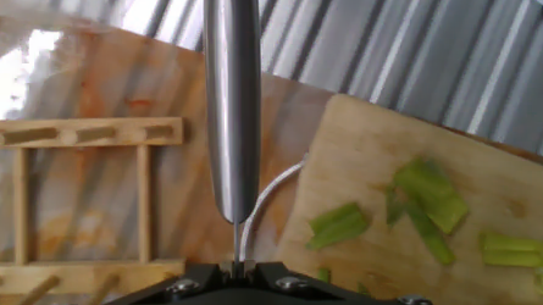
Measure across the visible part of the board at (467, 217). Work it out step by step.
True span ≈ 12.5 cm
Endpoints: (434, 304), (495, 148)
Span in pixels = √((495 − 434)² + (304 − 148)²) = 168 px
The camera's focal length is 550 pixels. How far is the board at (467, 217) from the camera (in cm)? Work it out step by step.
Distance from the camera = focal length × true span / span in pixels = 550 × 12.5 / 168 = 40.9 cm
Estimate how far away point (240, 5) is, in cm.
15.2
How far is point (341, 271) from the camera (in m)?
0.415
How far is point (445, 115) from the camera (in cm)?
43.2
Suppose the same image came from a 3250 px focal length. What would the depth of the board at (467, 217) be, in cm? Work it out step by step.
Distance from the camera = focal length × true span / span in pixels = 3250 × 12.5 / 168 = 241.8 cm
